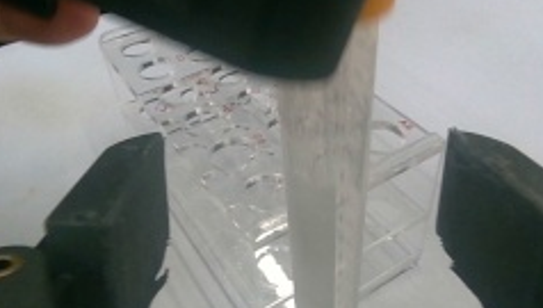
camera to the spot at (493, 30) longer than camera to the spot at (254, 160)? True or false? true
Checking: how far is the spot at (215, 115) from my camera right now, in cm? 20.2
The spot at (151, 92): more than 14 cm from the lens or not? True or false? true
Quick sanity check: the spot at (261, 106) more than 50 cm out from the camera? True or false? false
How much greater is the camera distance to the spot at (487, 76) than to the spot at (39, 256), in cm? 25.4
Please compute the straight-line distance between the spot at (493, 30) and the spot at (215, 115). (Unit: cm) 25.8
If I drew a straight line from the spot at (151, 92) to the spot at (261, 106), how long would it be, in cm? 5.1
